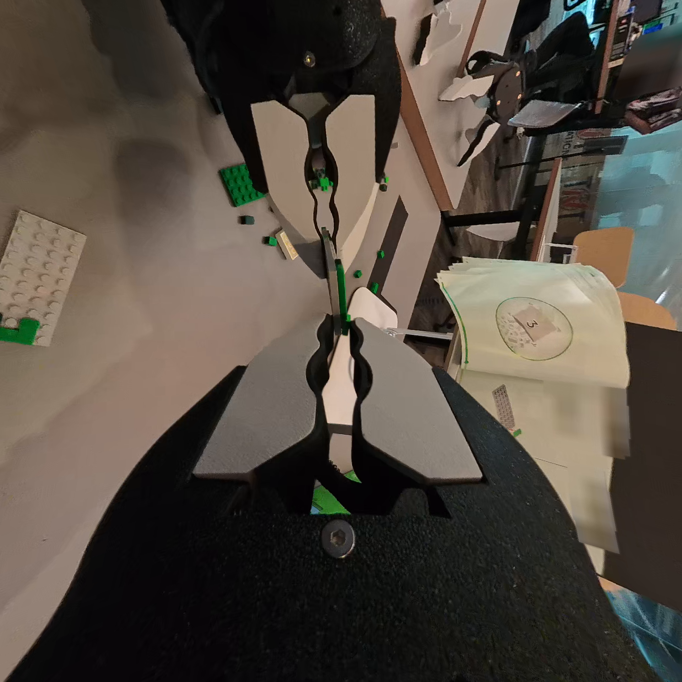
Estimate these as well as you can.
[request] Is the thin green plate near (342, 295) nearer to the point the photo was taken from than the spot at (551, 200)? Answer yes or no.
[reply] Yes
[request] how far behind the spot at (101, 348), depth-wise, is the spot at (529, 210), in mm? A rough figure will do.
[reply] 1510
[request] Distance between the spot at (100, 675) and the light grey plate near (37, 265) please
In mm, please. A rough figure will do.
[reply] 240
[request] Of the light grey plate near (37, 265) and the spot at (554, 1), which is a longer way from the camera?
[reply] spot at (554, 1)
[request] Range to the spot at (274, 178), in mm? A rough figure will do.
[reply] 153
